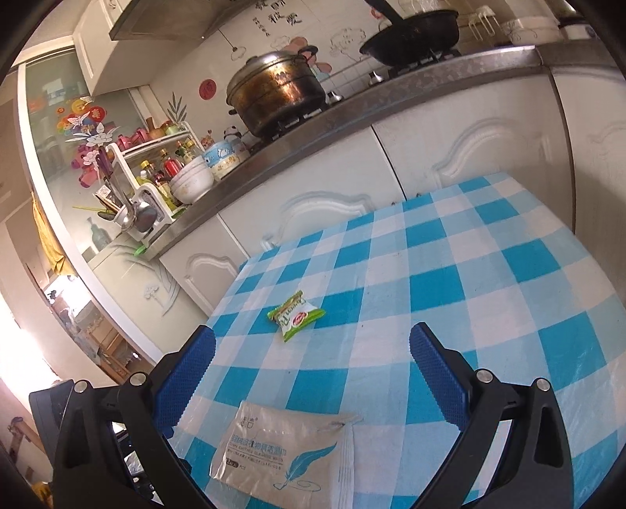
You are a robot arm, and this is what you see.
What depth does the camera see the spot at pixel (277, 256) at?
Somewhere near 51.8 centimetres.
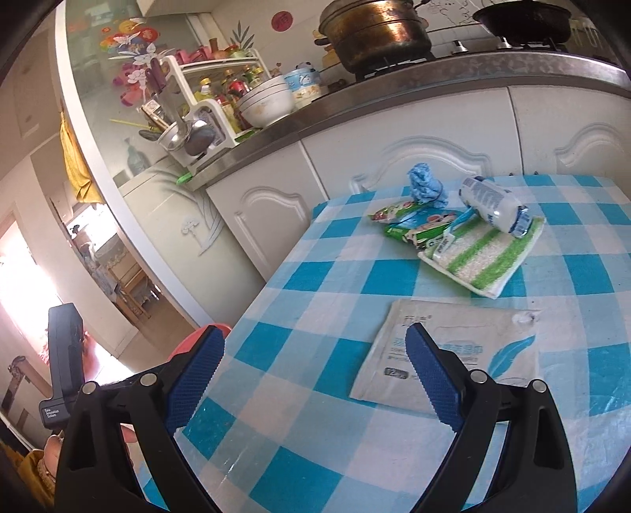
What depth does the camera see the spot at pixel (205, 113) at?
Somewhere near 49.6 centimetres.
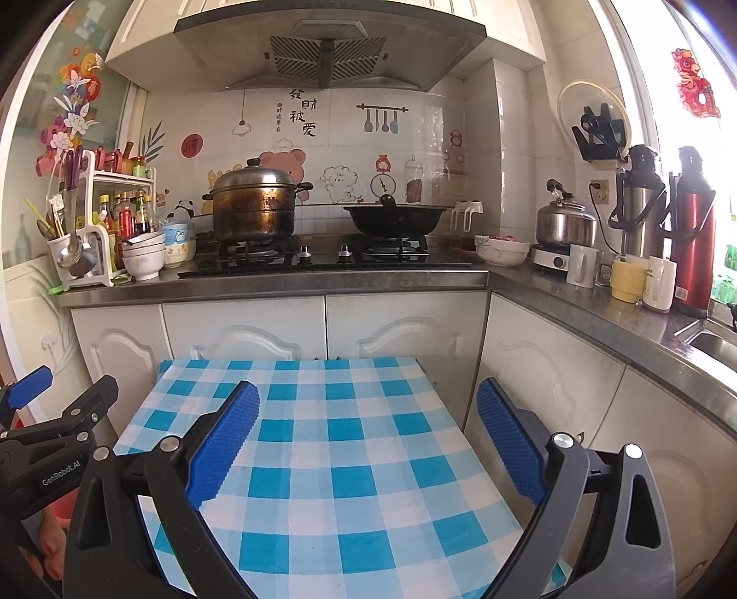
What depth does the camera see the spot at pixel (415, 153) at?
Somewhere near 104.4 centimetres.
